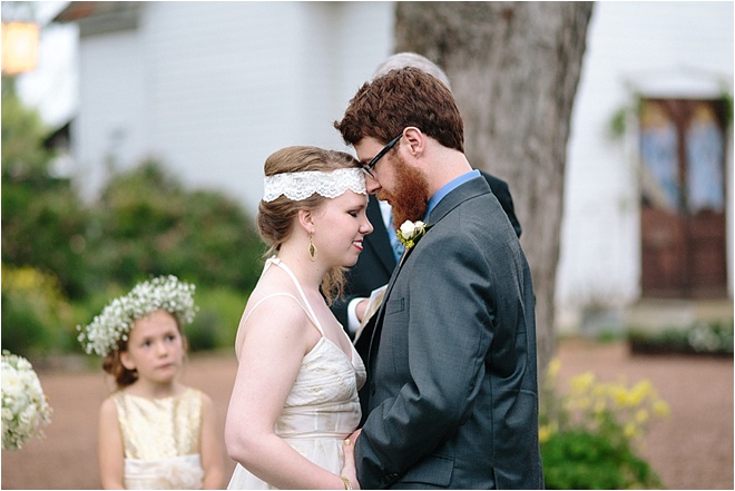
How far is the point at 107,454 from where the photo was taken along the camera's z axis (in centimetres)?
420

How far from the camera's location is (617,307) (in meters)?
14.6

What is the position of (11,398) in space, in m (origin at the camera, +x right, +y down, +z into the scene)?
(-1.31, 0.56, 3.69)

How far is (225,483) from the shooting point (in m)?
6.54

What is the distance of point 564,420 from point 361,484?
144 inches

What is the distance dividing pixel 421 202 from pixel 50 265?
40.3 feet

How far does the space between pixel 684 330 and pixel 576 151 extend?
317 cm

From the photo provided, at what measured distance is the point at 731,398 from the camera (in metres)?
9.97

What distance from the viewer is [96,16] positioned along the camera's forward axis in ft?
62.2

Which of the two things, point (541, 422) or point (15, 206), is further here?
point (15, 206)

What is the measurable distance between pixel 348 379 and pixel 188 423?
1.54 meters

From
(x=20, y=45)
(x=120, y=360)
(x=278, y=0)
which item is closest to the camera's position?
(x=120, y=360)

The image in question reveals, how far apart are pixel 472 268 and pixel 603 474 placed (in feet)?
10.3

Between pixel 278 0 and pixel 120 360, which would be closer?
pixel 120 360

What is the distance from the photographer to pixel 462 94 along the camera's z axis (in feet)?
18.6

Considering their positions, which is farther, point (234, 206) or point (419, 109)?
point (234, 206)

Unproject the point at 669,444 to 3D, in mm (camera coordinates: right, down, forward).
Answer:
(2501, 1649, 8273)

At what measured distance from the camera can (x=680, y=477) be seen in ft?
23.6

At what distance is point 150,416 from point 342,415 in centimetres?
149

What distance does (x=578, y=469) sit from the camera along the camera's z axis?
5316 mm

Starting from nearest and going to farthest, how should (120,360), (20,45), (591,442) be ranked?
(120,360) < (591,442) < (20,45)

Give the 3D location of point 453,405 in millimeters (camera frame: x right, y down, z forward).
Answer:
(220, 408, 2547)

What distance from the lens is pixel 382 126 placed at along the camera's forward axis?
2.79 metres
